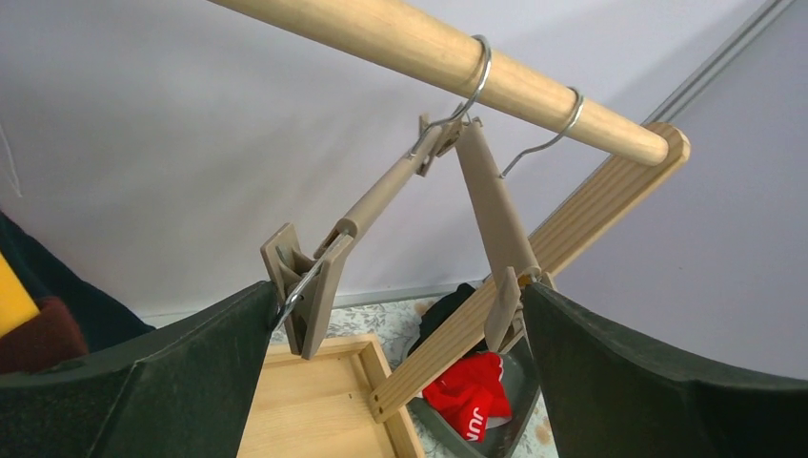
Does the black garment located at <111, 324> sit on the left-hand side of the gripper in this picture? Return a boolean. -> true
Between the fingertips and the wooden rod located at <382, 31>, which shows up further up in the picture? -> the wooden rod located at <382, 31>
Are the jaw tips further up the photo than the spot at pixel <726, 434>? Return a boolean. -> true
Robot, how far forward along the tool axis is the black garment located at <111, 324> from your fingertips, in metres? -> around 0.115 metres
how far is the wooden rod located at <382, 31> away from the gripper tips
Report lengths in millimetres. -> around 102 millimetres
